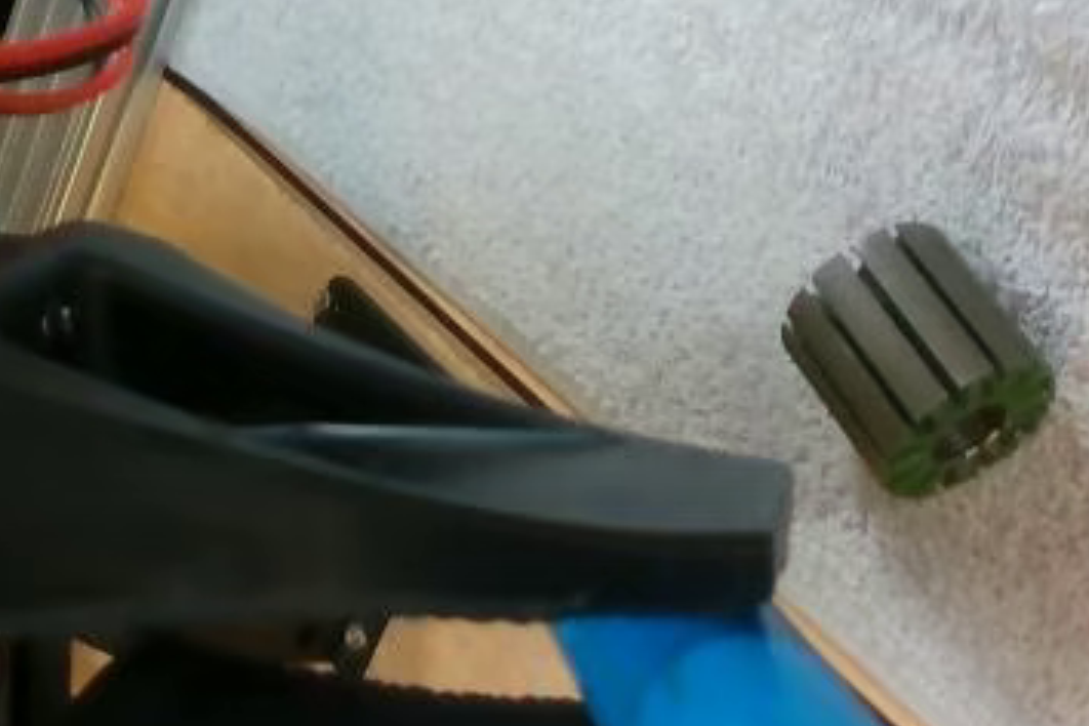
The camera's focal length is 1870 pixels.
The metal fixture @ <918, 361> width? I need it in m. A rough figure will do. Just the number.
0.04
